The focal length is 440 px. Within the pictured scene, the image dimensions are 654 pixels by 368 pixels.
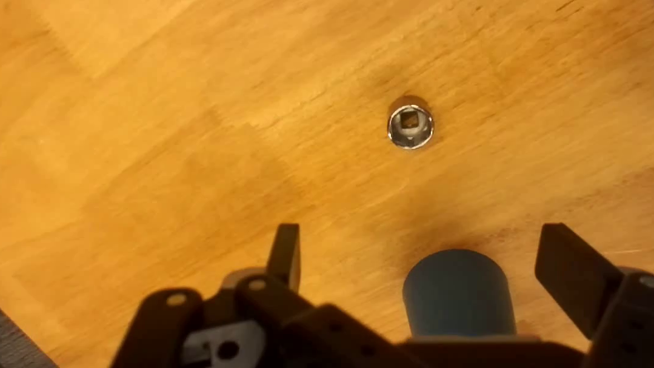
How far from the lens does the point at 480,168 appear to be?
11.69 inches

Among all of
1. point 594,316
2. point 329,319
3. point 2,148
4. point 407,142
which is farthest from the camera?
point 2,148

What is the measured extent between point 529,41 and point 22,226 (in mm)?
404

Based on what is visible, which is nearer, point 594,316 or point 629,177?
point 594,316

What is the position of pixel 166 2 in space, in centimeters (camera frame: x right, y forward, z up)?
(-10.1, 28.8, 11.5)

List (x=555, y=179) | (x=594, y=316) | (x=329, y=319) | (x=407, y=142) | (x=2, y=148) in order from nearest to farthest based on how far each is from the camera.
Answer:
1. (x=329, y=319)
2. (x=594, y=316)
3. (x=407, y=142)
4. (x=555, y=179)
5. (x=2, y=148)

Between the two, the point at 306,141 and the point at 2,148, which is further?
the point at 2,148

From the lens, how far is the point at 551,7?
25.6cm

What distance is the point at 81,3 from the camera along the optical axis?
0.972 feet

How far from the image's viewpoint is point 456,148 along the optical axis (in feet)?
0.965

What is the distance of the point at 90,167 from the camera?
342mm

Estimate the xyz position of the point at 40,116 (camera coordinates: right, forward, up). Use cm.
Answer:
(-20.8, 33.2, 4.9)

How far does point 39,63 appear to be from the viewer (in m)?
0.316

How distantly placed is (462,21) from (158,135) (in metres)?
0.219

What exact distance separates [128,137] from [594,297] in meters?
0.307

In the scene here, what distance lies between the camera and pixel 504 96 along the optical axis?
277 millimetres

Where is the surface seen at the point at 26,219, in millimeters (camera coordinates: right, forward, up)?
(-243, 370, -29)

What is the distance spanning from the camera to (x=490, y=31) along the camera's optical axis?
0.870 feet

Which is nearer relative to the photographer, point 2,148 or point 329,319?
point 329,319

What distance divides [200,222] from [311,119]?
0.402 ft

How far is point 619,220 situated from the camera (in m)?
0.295

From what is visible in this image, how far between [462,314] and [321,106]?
159mm
